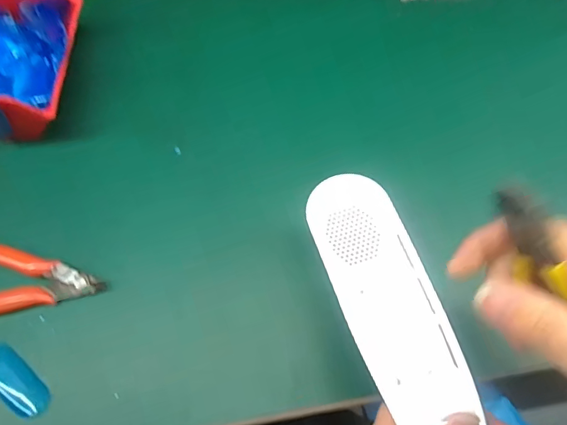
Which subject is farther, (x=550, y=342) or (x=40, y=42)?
(x=40, y=42)

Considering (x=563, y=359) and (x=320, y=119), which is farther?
(x=320, y=119)

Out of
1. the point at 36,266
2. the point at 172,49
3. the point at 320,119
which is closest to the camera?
the point at 36,266

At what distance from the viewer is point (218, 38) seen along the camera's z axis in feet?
1.433

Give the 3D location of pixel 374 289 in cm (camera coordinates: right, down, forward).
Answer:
(5.5, 4.7, 26.8)

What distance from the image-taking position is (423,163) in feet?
1.656

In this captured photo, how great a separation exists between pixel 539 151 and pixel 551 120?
0.032m

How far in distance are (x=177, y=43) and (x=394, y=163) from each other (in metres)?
0.261

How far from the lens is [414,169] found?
0.504 meters

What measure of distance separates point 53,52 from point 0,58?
1.66 inches

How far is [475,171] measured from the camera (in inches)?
19.52

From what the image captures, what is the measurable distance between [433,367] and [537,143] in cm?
32.4

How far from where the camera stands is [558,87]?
0.452 metres

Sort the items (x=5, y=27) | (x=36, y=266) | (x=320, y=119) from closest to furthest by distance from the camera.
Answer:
(x=36, y=266) → (x=5, y=27) → (x=320, y=119)

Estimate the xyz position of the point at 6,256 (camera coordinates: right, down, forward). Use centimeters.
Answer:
(-19.3, 3.1, 30.2)

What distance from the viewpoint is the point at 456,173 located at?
0.501 meters

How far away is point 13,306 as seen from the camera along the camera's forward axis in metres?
0.291

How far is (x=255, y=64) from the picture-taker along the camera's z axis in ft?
1.461

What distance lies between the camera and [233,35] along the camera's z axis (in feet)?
1.444

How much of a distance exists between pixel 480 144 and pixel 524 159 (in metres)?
0.047

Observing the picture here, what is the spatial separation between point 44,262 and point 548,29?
1.665 ft

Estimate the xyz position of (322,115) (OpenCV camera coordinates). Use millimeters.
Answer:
(41, -104, 478)
